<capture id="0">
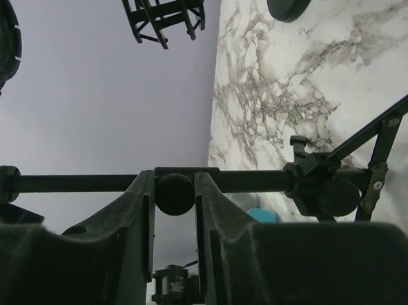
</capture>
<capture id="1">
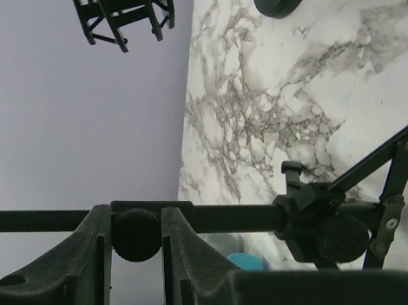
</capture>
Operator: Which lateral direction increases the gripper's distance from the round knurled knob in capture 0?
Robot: left
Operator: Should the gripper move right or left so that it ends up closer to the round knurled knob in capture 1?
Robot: right
